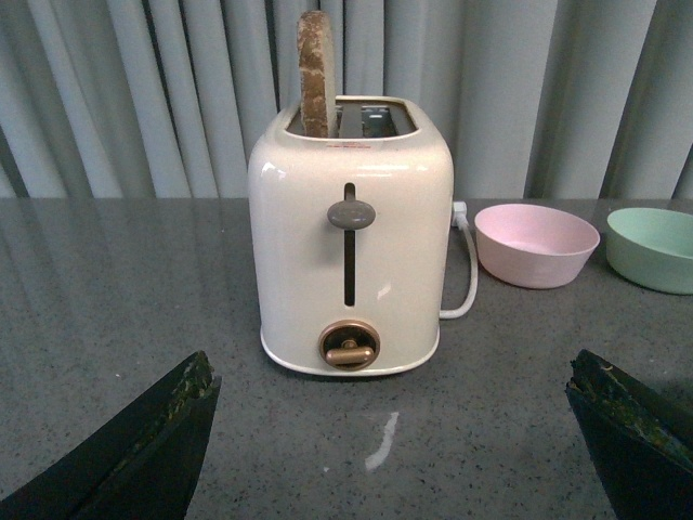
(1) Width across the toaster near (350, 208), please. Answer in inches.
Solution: Something like 4.7 inches.
